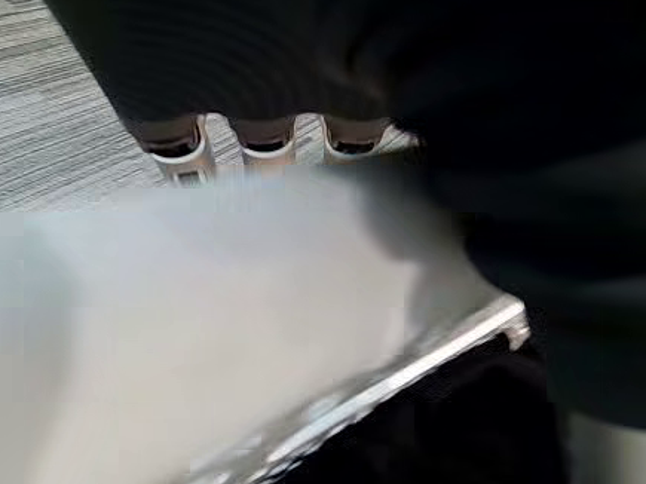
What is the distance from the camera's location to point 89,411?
0.169 feet

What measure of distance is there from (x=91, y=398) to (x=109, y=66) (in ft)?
0.173

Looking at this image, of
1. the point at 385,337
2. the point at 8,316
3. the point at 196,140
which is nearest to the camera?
the point at 8,316

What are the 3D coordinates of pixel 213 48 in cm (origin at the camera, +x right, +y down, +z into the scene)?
(-1.5, -2.6, 6.9)

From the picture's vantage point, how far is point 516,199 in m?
0.055

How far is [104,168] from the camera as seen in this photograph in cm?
66.3

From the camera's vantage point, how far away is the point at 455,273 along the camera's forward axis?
7.4 centimetres

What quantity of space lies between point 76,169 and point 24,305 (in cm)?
67.7

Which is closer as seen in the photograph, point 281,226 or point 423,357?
point 281,226

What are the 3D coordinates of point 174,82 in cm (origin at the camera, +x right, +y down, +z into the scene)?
(-2.4, -2.5, 7.8)

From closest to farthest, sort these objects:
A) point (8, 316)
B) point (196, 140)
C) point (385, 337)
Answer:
1. point (8, 316)
2. point (385, 337)
3. point (196, 140)

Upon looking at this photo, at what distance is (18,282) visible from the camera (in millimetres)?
44

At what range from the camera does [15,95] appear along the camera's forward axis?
2.208 ft

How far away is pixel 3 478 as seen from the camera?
1.88 inches

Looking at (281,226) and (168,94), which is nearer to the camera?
(281,226)

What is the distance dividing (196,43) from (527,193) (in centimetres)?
4.8

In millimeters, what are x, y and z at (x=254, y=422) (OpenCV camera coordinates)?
(-9, 25, 61)

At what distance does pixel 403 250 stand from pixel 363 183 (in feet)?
0.038

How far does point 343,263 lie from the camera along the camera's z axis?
0.063 m

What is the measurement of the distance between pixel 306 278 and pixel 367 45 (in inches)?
1.12

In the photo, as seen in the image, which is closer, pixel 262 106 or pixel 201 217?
pixel 201 217

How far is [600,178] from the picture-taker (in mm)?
48
